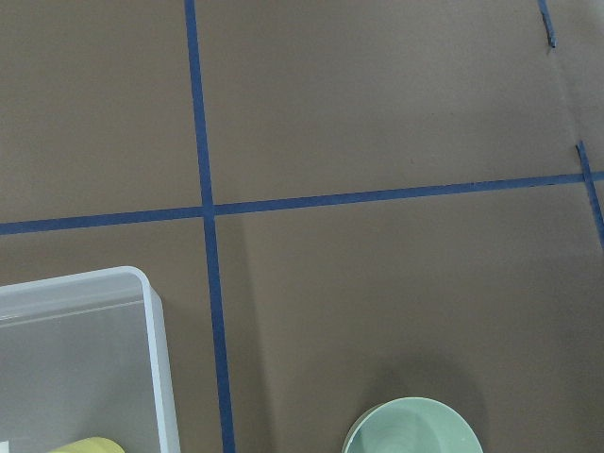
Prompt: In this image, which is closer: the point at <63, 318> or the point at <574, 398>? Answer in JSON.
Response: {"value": "point at <63, 318>"}

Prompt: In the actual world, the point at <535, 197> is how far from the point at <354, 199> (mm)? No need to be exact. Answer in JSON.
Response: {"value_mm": 190}

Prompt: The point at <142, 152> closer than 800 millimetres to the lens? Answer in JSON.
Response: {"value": true}

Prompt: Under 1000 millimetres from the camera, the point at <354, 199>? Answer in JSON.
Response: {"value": true}

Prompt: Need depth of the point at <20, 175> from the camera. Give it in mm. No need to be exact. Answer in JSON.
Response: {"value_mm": 371}

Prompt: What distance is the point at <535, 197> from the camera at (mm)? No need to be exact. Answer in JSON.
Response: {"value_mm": 446}

